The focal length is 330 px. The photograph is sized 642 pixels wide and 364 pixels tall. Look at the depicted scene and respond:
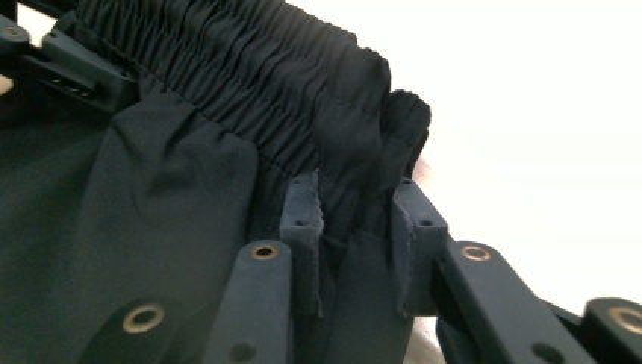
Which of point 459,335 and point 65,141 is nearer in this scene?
point 459,335

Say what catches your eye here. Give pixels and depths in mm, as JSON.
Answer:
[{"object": "gathered cloth", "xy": [333, 137], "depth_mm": 94}]

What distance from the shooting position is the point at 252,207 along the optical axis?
0.424 feet

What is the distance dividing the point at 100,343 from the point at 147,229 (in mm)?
75

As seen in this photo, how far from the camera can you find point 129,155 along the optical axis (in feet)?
0.45

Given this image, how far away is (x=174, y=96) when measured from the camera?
0.488ft

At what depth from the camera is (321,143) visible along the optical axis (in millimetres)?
97

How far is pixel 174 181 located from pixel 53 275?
0.170 feet

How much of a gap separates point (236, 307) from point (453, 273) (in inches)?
1.62

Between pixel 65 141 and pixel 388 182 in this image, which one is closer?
pixel 388 182

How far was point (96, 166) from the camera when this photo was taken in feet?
0.46

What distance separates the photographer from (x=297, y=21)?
0.13 metres

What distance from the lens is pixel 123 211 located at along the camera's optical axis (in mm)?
126

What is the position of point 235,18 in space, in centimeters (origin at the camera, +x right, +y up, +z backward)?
(-3.6, 6.9, -13.9)

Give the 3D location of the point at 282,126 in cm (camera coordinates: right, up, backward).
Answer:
(-1.5, 2.1, -12.8)

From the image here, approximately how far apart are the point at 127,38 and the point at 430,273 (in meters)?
0.16

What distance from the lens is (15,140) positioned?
161 mm
